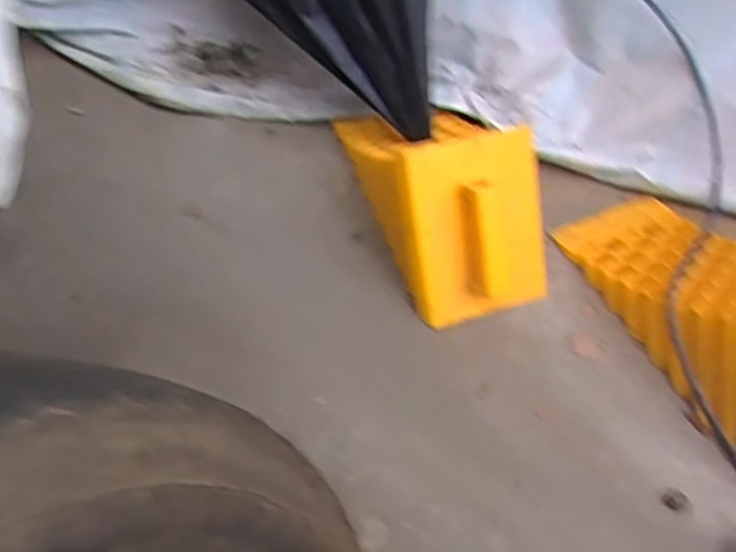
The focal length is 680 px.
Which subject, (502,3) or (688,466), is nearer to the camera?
(688,466)

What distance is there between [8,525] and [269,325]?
676 millimetres

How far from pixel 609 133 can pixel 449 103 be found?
0.933 feet

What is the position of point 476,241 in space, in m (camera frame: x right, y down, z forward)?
(0.142, -0.045, 0.892)

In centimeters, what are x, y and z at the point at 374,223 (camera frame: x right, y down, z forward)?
(1.0, -7.9, 103.5)

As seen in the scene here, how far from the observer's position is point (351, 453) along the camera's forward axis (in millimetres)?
833

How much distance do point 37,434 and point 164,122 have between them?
0.974m

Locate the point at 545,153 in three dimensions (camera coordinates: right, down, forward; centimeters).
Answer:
(29.4, -20.3, 112.0)

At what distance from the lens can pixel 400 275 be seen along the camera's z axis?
97.7 centimetres

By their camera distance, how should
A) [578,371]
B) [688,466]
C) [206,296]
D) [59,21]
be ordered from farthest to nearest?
[59,21], [206,296], [578,371], [688,466]

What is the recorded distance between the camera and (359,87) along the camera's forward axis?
1.006 meters

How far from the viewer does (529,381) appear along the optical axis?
2.915 feet

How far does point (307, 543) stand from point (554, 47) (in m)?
0.972

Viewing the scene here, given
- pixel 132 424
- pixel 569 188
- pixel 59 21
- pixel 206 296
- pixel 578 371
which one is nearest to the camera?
pixel 132 424

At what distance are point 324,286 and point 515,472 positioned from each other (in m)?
0.358

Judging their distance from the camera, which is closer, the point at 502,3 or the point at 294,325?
the point at 294,325

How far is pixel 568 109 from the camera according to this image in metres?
1.167

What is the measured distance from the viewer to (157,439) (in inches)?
13.27

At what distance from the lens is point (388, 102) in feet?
3.272

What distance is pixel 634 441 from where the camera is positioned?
2.768 ft

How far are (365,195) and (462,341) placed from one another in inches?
11.73

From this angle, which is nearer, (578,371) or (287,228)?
(578,371)

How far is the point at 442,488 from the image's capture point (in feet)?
2.641
